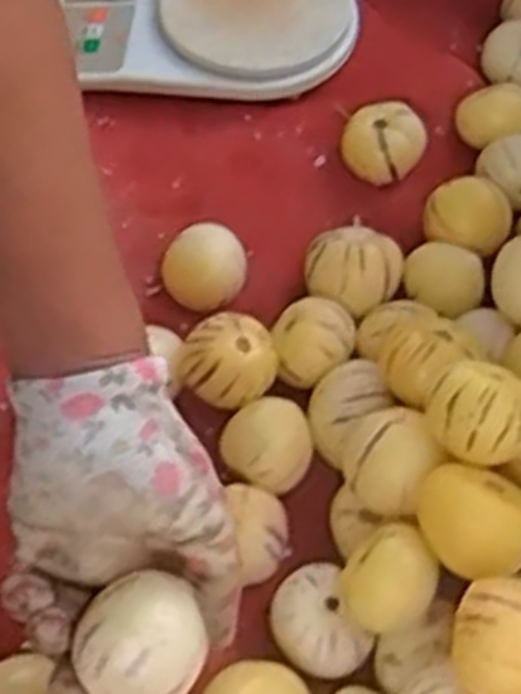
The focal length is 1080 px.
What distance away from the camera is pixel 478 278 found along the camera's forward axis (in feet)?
2.09

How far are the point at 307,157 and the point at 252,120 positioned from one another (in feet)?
0.16

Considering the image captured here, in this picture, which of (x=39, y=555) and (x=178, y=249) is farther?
(x=178, y=249)

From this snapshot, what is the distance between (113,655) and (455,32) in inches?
20.78

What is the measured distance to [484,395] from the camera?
500mm

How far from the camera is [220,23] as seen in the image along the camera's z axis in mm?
737

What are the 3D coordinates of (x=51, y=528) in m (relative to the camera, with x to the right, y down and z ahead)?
(-0.089, 0.075, 0.477)

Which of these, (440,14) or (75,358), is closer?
(75,358)

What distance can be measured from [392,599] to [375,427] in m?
0.08

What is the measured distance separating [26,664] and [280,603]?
0.398ft

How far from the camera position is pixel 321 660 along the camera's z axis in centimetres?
53.3

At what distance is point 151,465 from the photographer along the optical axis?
442 mm

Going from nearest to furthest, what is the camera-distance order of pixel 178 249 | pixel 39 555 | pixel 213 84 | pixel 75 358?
pixel 75 358, pixel 39 555, pixel 178 249, pixel 213 84

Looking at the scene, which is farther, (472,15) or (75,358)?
(472,15)

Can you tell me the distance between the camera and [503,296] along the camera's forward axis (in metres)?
0.61

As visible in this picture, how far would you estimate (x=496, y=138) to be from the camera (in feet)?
2.29

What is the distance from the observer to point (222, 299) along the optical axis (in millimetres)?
644

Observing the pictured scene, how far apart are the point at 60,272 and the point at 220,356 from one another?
18.2 centimetres

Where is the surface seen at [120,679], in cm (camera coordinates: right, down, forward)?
(-5.5, 12.6, 44.6)

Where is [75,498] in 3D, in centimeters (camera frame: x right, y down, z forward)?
(-7.5, 6.0, 45.4)

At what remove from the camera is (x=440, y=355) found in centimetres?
55.1

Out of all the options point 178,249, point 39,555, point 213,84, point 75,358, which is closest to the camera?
point 75,358

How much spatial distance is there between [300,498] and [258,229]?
18.9 centimetres
